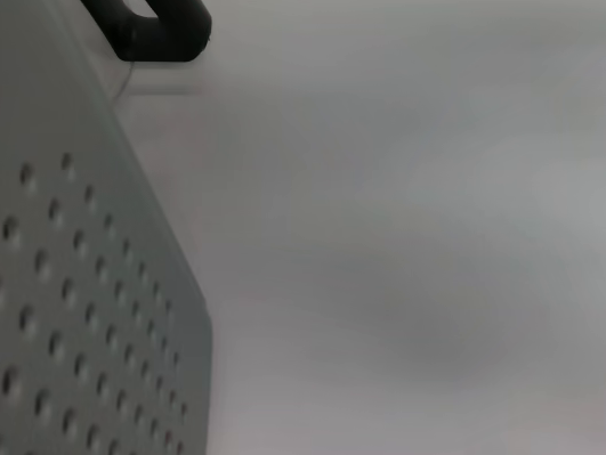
| point [241, 132] vs point [209, 387] farther | Point [241, 132]. |
| point [293, 401] z distance from camera | 9 inches. |
| depth reading for point [248, 129] | 11 inches. |
| camera depth of point [362, 240] | 10 inches. |
| nearer the camera, point [599, 351] or point [478, 179] | Point [599, 351]. |
| spatial distance point [248, 129] to point [478, 179] | 4 inches. |
| real distance point [241, 132] to point [293, 401] | 4 inches. |
